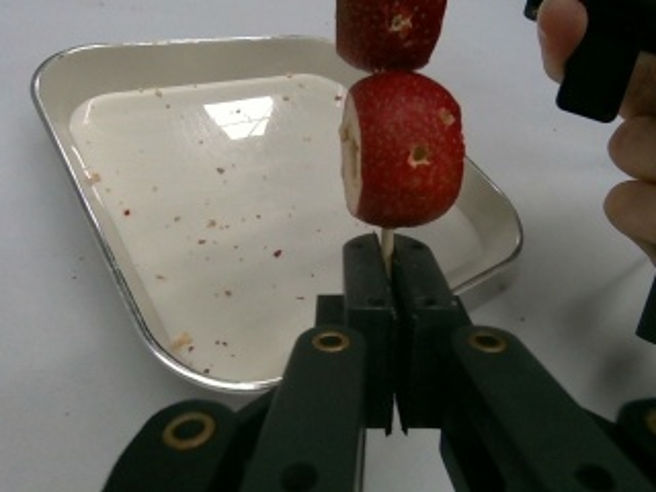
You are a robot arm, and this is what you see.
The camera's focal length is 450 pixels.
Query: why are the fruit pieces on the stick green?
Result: they aren't green, their skin is red
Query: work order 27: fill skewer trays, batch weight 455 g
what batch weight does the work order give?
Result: 455 g
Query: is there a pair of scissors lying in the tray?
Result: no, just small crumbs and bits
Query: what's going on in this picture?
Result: a black gripper holds a thin stick with red-skinned fruit pieces on it, over a shallow tray scattered with crumbs on a pale surface, with a hand at the right.
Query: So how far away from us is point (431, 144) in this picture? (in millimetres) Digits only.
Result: 77
